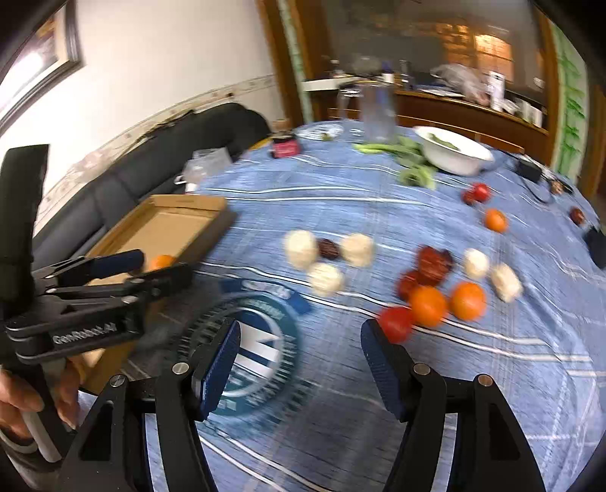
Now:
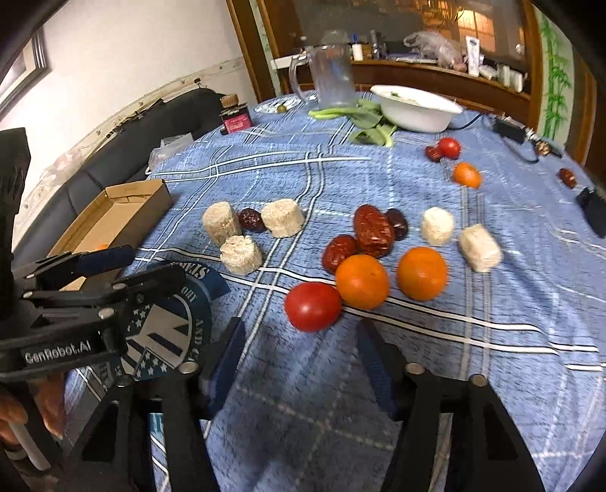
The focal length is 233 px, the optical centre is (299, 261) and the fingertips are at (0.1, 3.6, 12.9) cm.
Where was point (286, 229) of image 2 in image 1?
[363, 261]
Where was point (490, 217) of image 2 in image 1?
[514, 258]
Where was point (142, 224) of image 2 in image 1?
[206, 239]
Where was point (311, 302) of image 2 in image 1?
[395, 322]
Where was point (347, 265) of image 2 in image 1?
[418, 294]
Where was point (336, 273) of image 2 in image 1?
[409, 299]
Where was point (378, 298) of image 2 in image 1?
[439, 319]
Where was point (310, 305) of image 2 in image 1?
[395, 324]
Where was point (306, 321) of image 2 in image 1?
[392, 336]
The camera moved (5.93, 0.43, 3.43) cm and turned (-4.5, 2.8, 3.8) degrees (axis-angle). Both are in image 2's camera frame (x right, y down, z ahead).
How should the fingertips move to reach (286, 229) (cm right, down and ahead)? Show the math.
In image 1: (363, 261)
Lens distortion: small
With the camera's turn undone = (363, 261) rotated by (4.5, -2.8, -3.8) degrees = (350, 239)
Shift in x = 350 - 286 = 64 px
Pixels from centre = 350 - 299 = 51 px
Depth = (focal length * move right - pixels from centre * move ahead) / shift = (233 * 5.93 - 51 * 3.43) / 64 = (1381.69 - 174.93) / 64 = 1206.76 / 64 = 18.9 cm
Right of the camera = (x - centre x) * depth / focal length = (286 - 299) * 18.9 / 233 = -1.1 cm
Down from the camera = (y - centre y) * depth / focal length = (229 - 261) * 18.9 / 233 = -2.6 cm
From the fingertips = (right, down, depth) - fingertips = (-1.1, -2.6, 18.9) - (0.1, 3.6, 12.9) = (-1.2, -6.2, 6.0) cm
If I closed now, would that point be between the fingertips? no
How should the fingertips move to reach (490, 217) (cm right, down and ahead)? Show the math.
In image 1: (514, 258)
Lens distortion: too large to triangulate
Depth ≈ 13.3 cm
Right of the camera ≈ 14.9 cm
Down from the camera ≈ -3.4 cm
From the fingertips = (right, down, depth) - fingertips = (14.9, -3.4, 13.3) - (0.1, 3.6, 12.9) = (14.8, -7.0, 0.4) cm
If I closed now, would that point be between the fingertips? no
